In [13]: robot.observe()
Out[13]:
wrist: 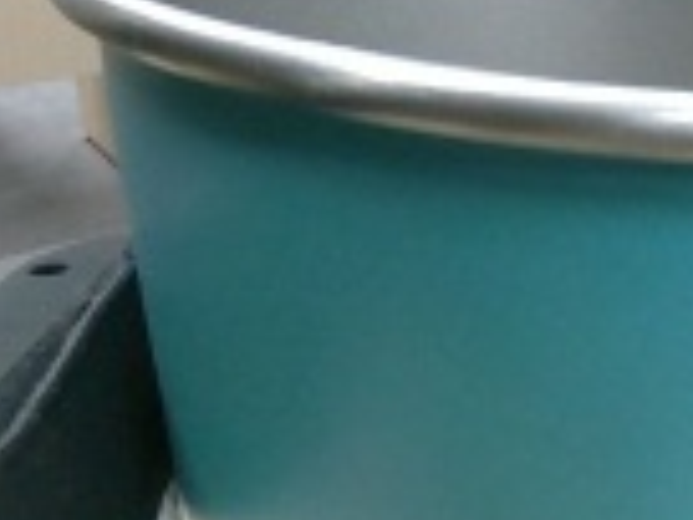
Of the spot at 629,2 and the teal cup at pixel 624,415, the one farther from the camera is the spot at 629,2.
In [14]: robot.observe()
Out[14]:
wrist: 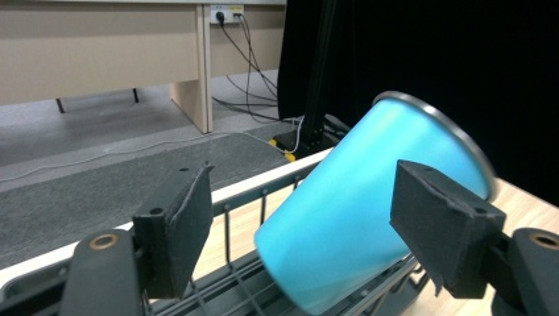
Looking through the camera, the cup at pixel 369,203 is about 142 millimetres away.
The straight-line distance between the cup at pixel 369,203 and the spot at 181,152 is 1427 millimetres.
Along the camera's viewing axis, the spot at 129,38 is 1172 millimetres out.
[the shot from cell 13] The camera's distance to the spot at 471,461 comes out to 62 millimetres.
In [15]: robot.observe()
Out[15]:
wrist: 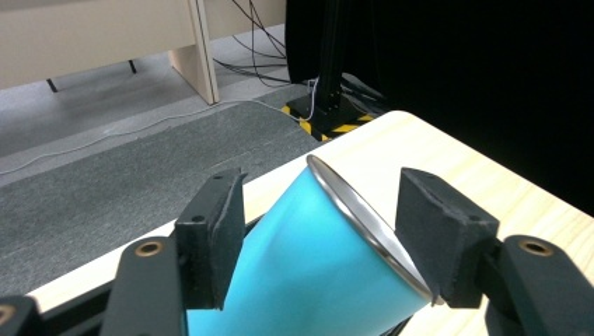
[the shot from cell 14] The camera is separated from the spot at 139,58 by 1235 millimetres.
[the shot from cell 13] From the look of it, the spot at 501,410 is 60 millimetres from the camera.
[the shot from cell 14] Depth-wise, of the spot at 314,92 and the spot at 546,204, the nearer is the spot at 546,204.
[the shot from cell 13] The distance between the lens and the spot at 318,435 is 68 millimetres.
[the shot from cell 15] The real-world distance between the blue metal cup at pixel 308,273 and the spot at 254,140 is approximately 1292 millimetres.
